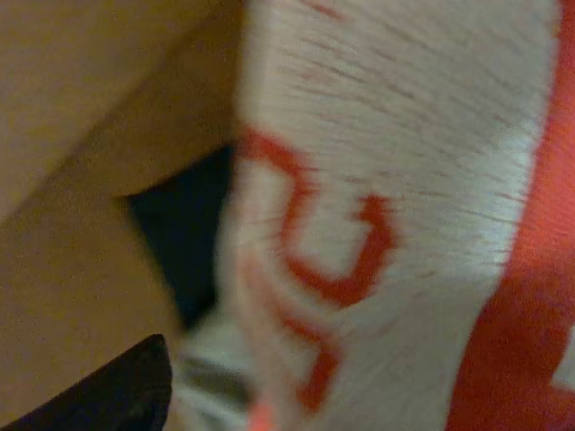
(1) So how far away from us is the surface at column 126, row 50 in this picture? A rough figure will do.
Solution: Somewhere near 30 cm.
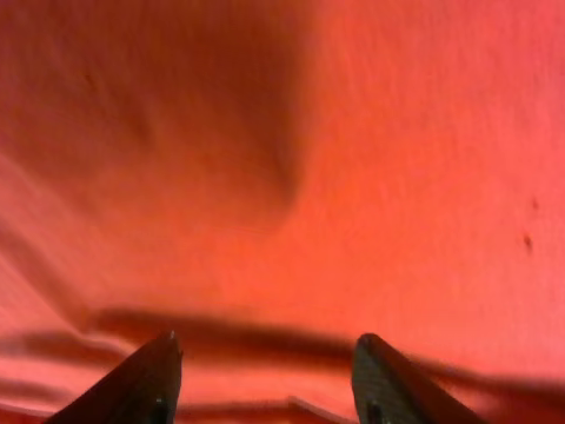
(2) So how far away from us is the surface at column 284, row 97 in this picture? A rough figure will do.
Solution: Somewhere near 12 cm.
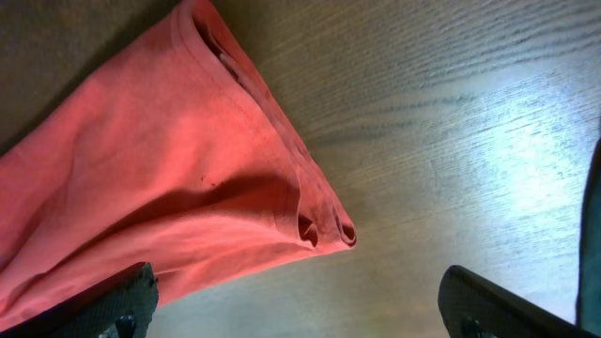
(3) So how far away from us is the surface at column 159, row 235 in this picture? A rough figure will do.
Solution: Somewhere near 21 cm.
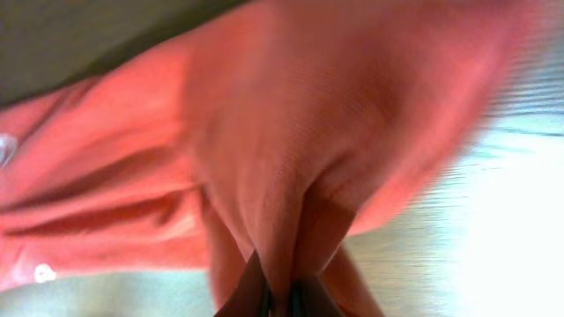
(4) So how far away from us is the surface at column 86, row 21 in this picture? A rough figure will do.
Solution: Somewhere near 18 cm.
